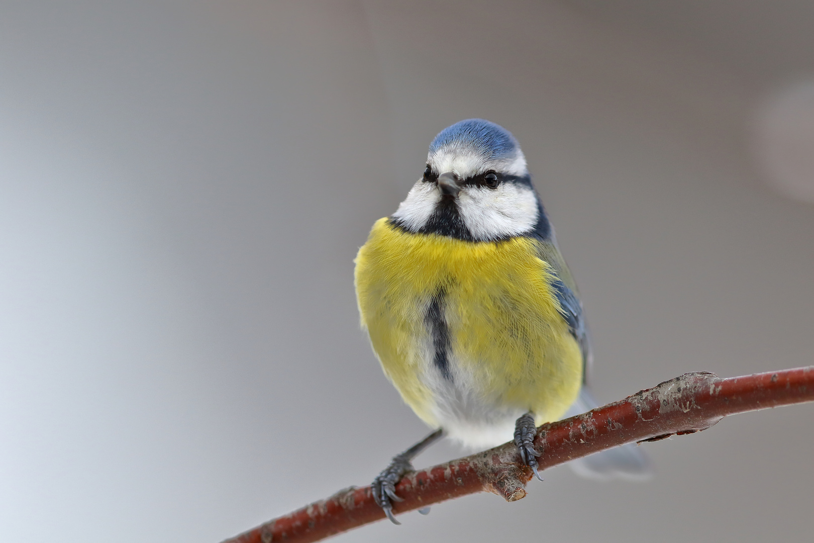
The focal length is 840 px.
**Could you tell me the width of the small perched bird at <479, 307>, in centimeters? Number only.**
4.6

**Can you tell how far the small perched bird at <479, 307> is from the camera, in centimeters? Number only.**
17.4

